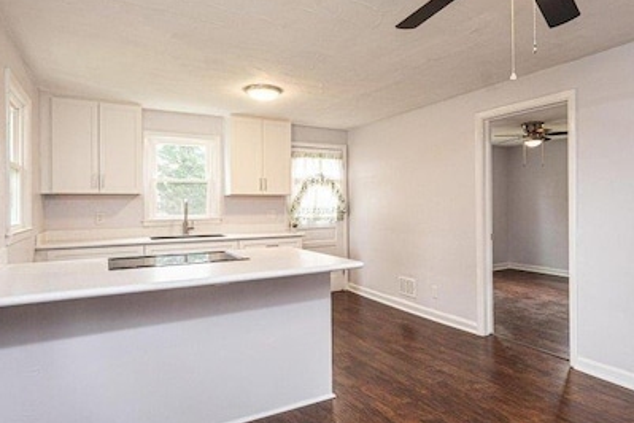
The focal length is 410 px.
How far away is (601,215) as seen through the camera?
2.78 metres

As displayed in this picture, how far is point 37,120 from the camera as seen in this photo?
3.89 meters

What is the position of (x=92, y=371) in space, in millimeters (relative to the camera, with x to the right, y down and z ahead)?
(-1109, 802, 2187)

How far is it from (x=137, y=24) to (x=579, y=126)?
3.11 meters

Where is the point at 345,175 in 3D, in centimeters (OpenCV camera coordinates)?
(46, -53, 591)

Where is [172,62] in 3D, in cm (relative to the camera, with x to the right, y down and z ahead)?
(-107, -113, 319)

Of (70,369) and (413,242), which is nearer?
(70,369)

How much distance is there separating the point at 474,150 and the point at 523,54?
1129 millimetres

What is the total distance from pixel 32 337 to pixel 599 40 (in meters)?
3.70

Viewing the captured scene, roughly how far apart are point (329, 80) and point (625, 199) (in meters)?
2.45

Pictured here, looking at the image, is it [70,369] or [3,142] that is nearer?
[70,369]

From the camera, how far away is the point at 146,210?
4847 millimetres

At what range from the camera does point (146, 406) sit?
7.53 ft

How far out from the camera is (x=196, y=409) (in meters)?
2.41

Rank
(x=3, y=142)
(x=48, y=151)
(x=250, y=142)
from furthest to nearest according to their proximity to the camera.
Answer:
(x=250, y=142) → (x=48, y=151) → (x=3, y=142)

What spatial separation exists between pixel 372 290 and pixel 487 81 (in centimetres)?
301

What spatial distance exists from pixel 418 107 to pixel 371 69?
4.71 ft

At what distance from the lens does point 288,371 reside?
104 inches

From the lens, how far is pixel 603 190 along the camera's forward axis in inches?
109

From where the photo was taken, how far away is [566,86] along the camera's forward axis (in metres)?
2.96

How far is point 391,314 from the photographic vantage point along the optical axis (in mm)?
4636

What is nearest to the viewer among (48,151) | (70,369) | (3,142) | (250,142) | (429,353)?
(70,369)
